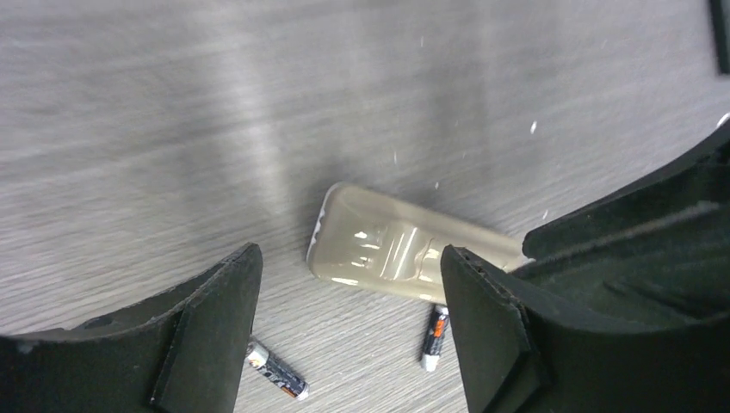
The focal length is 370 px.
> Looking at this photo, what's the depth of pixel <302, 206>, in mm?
184 mm
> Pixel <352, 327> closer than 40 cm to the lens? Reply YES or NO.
YES
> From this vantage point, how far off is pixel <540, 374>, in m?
0.072 m
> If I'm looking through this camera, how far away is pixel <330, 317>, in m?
0.202 m
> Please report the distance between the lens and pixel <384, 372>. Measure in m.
0.224 m
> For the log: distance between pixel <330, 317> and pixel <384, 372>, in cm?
5.5 cm
